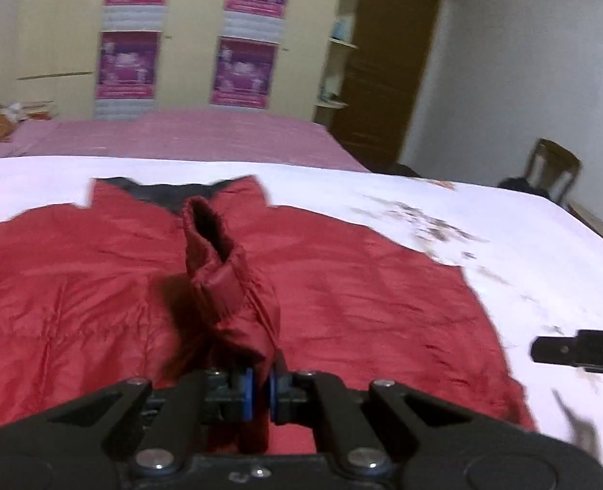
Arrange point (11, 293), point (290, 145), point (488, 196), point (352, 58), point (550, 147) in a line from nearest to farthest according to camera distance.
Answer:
point (11, 293) → point (488, 196) → point (290, 145) → point (550, 147) → point (352, 58)

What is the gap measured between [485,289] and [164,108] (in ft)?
7.160

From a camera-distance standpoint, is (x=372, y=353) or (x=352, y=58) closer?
(x=372, y=353)

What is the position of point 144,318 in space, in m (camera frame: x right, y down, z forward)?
(-0.089, 0.041, 0.185)

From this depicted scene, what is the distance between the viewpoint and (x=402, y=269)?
0.964ft

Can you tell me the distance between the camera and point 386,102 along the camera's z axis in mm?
2906

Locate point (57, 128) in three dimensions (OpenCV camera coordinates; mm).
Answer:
(-1127, -575, 1319)

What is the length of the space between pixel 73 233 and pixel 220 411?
0.678 ft

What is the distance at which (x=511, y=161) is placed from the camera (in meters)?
2.163

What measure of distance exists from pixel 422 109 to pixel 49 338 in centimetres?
342.6

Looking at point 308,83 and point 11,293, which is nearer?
point 11,293

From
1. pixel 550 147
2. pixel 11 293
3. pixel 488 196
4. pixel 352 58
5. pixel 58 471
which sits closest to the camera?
pixel 58 471

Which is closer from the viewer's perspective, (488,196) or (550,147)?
(488,196)

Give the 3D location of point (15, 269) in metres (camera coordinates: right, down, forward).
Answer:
(-0.188, 0.013, 0.178)

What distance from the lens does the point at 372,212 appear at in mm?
437

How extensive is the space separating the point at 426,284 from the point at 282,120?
1.687 meters

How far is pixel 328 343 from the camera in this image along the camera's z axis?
203mm

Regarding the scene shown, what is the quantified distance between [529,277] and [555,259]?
0.500 ft

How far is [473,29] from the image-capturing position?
89.12 inches

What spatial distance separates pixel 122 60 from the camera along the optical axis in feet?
5.766

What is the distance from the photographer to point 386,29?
2.494 meters

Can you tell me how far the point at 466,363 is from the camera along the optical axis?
0.214 metres

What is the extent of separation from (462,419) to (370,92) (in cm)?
310.4
